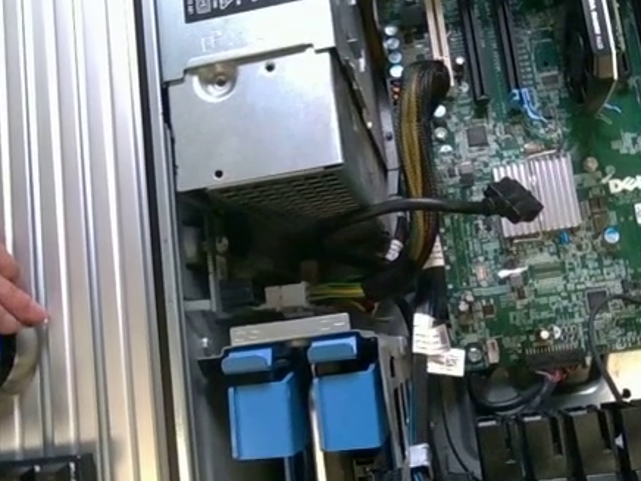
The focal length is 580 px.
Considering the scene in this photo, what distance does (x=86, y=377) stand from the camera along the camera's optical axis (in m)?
0.401

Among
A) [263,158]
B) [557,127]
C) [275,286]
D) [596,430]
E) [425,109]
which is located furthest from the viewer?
[557,127]

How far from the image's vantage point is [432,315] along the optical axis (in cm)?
28.2

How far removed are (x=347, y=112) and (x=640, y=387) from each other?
234mm

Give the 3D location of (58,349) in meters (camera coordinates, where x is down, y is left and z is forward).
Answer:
(0.075, 0.179, 0.409)

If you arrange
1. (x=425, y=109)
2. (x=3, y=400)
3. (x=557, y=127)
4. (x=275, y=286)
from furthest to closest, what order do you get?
(x=3, y=400)
(x=557, y=127)
(x=275, y=286)
(x=425, y=109)

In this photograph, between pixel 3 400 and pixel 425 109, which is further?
pixel 3 400

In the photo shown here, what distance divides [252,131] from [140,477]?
272mm

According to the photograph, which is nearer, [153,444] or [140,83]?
[140,83]

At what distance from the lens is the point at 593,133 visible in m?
0.329

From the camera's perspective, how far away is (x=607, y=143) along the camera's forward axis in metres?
0.326

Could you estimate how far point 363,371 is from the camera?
20.2 centimetres

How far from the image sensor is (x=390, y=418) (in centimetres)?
19.9

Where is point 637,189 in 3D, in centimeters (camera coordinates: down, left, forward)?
(-3.0, -18.2, 31.8)

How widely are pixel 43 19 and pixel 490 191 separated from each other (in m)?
0.370

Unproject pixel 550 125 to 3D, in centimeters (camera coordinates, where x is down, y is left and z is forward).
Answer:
(-6.8, -13.6, 33.5)

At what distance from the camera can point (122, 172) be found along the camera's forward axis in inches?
16.66

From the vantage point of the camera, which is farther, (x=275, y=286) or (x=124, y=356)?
(x=124, y=356)

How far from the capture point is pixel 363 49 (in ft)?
1.027

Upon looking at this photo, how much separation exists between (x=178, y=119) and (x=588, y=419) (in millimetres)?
208

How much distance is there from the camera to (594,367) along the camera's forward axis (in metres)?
0.320

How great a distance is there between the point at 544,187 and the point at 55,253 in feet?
1.089

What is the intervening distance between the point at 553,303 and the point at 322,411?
0.178 m
